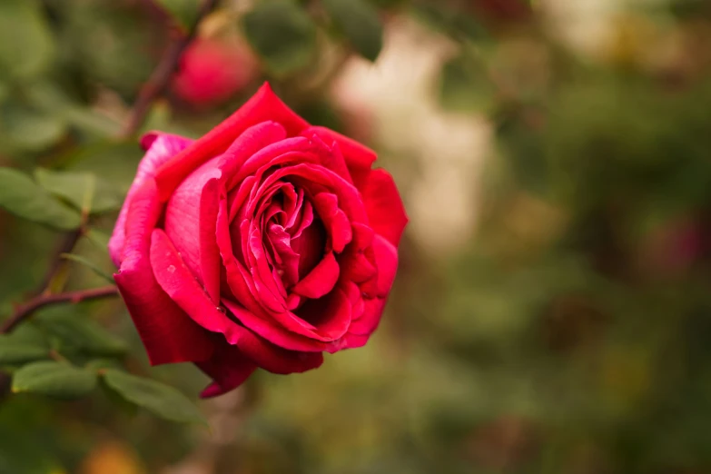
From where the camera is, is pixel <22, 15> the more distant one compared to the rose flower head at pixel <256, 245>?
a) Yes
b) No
a) Yes
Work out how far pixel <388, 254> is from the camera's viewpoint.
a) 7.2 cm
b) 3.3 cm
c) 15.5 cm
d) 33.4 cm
d) 33.4 cm
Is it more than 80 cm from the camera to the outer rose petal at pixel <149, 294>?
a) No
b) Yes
a) No
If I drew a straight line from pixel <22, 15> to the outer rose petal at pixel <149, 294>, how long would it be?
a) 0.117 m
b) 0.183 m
b) 0.183 m
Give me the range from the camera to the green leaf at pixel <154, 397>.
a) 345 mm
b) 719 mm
a) 345 mm
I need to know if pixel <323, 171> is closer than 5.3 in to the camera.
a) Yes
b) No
b) No
